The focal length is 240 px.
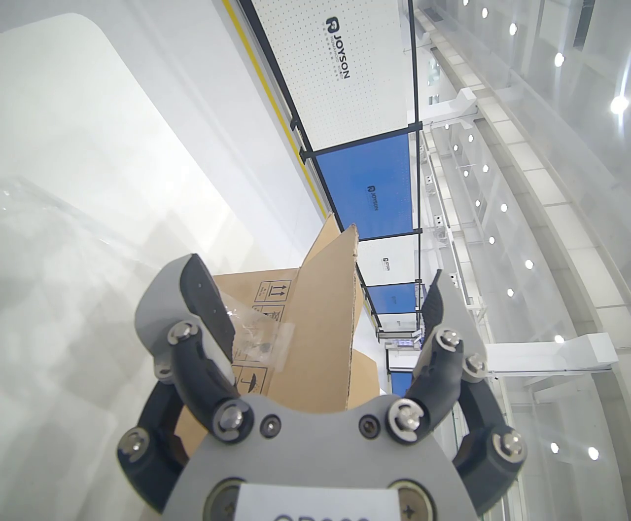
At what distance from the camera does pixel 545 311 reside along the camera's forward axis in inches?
257.93

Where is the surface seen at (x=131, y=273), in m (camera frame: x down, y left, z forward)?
(0.015, 0.225, 0.269)

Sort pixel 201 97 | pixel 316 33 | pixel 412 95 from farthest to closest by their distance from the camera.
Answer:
pixel 412 95 → pixel 316 33 → pixel 201 97

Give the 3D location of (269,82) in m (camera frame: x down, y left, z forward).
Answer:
(-1.442, 0.431, 1.854)

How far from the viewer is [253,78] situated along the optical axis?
5.423 feet

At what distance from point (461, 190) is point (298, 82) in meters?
9.29

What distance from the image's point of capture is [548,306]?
6.50m

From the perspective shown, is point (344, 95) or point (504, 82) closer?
point (344, 95)

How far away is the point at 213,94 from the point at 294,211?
1.07 meters

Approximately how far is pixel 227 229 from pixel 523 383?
32.847 feet

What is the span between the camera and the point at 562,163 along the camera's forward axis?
6.41 meters

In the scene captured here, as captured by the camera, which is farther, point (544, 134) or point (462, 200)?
point (462, 200)

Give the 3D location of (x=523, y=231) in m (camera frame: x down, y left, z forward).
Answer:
(-0.941, -6.470, 7.294)

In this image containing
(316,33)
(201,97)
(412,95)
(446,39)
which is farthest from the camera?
(446,39)

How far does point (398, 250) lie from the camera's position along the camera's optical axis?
3.57 metres

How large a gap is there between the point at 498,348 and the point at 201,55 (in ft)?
26.22

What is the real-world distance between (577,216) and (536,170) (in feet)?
6.08

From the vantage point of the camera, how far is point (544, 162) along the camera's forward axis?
6974mm

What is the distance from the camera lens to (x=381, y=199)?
2801 mm

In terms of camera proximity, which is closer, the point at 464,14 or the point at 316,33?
the point at 316,33

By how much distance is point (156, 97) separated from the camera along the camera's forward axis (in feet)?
3.05

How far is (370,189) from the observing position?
2.71 metres

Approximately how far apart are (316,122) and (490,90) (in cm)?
1022.3
